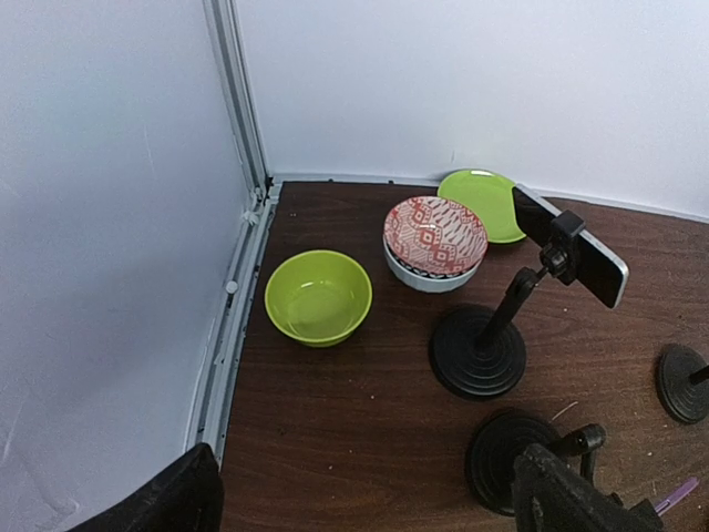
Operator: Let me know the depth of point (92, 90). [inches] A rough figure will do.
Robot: approx. 8 inches
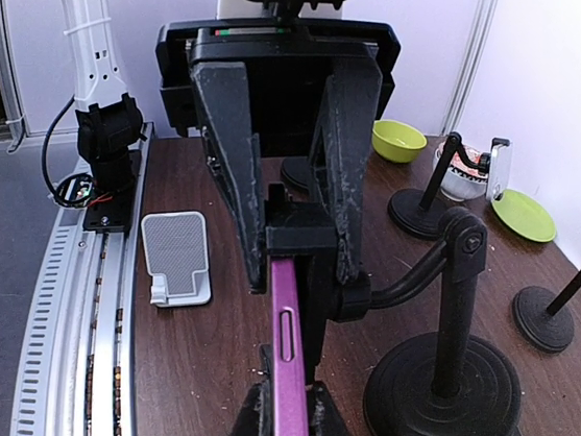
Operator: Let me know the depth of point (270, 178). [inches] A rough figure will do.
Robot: approx. 23 inches
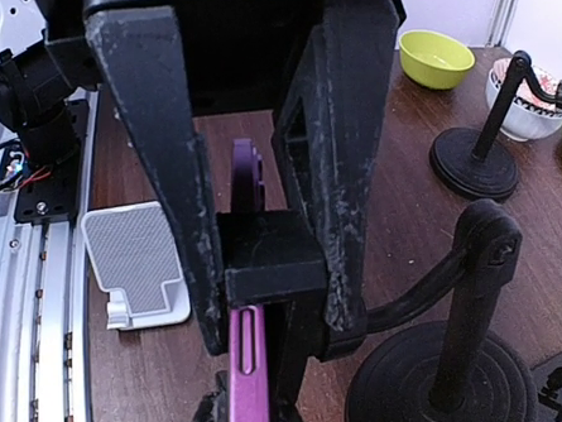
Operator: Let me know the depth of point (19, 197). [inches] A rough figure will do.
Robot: approx. 15 inches
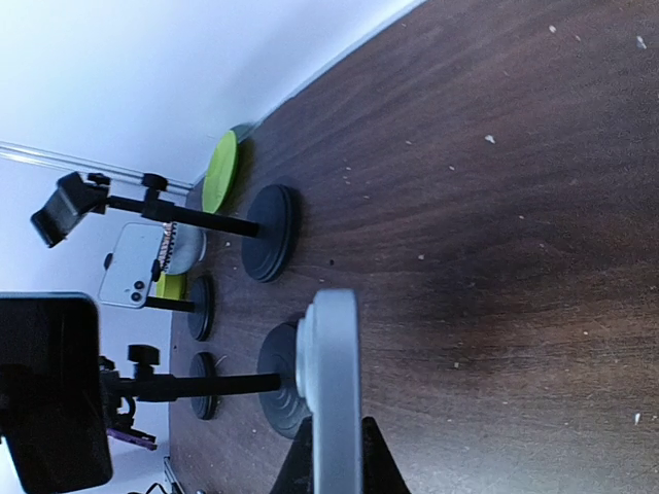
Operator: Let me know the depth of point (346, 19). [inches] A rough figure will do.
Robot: approx. 13 inches
